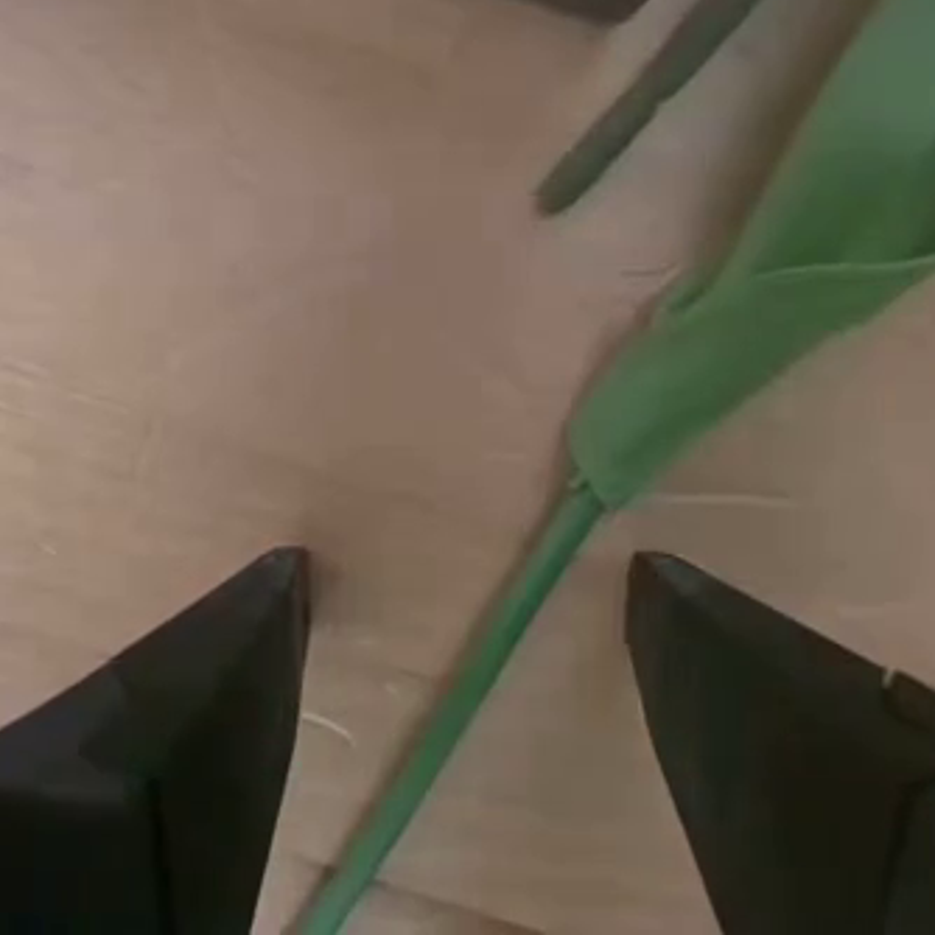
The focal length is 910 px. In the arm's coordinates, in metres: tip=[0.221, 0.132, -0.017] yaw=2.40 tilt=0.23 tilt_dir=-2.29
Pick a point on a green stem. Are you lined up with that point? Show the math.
Green stem: pixel (474, 662)
Where the gripper would land: (476, 578)
Gap right in the picture ≈ 0.000 m
Gap up in the picture ≈ -0.010 m
Picture right, in the arm's axes = (cos(yaw), sin(yaw)) = (cos(2.40), sin(2.40)) = (-0.737, 0.675)
Picture up, in the arm's axes = (-sin(yaw), cos(yaw)) = (-0.675, -0.737)
Move = gap right * picture right + gap up * picture up = 0.000 * (-0.737, 0.675) + (-0.010) * (-0.675, -0.737) = (0.007, 0.007) m
Goal = tip + move = (0.221, 0.132) + (0.007, 0.007) = (0.228, 0.139) m
Length of the move = sqrt(0.007^2 + 0.007^2) = 0.010 m
Lined up (within 0.02 m)? 0.010 < 0.02, so yes
